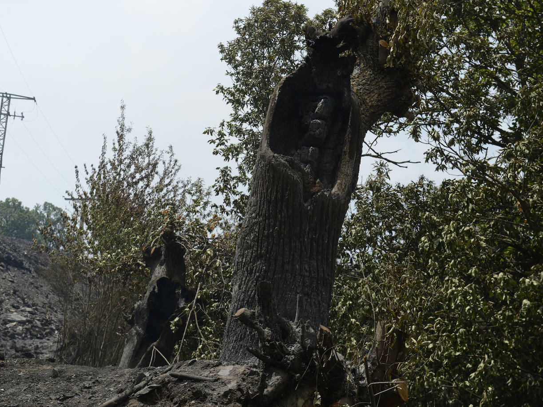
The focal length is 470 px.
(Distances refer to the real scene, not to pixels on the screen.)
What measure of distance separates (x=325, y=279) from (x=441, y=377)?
3143 millimetres

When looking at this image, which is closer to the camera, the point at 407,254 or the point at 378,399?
the point at 378,399

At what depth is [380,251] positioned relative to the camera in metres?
8.10

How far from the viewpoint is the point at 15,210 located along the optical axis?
2440 inches

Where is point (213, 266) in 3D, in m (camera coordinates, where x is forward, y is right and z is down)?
(8.07, -0.99, 1.08)

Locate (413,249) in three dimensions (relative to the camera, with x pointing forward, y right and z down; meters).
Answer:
(8.40, 2.52, 0.81)

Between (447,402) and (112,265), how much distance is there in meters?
6.35

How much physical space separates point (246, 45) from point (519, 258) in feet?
23.3

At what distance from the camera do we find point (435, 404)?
27.6 ft

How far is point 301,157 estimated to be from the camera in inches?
195

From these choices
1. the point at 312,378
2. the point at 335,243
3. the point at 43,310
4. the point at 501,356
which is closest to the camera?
the point at 312,378

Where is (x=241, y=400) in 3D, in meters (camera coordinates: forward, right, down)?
(2.98, -0.19, 1.24)

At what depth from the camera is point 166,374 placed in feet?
11.1

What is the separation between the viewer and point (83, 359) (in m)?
9.38

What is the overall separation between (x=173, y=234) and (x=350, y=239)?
10.1 feet

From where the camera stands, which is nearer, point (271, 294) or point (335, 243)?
point (271, 294)

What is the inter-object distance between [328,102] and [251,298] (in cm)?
226

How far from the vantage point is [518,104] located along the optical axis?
268 inches

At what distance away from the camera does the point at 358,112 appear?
495 centimetres

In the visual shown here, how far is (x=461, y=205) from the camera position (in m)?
6.65

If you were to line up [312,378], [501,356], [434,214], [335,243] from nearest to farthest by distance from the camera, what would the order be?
[312,378], [335,243], [501,356], [434,214]

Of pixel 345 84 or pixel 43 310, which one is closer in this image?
pixel 345 84

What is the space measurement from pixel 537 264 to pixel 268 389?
4628 millimetres
